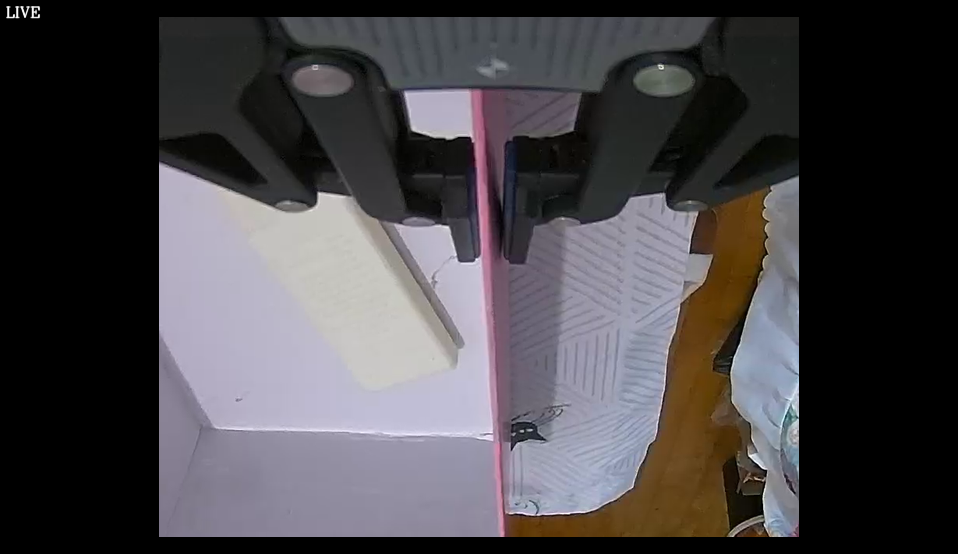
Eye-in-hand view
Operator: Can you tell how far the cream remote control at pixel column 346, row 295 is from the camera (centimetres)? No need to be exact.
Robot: That's 25 cm.
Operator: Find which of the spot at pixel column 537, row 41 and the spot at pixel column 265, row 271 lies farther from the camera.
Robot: The spot at pixel column 265, row 271 sits farther back.
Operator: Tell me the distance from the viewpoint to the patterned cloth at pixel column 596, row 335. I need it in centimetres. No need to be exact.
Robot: Depth: 27 cm.
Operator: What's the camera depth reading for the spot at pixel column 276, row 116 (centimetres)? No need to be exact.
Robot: Its depth is about 8 cm.
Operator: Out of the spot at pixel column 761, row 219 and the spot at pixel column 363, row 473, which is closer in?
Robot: The spot at pixel column 363, row 473 is closer.
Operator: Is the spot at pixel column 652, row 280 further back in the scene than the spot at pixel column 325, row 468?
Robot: nope
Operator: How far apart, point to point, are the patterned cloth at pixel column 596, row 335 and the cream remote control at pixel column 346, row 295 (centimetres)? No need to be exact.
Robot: Around 12 cm.
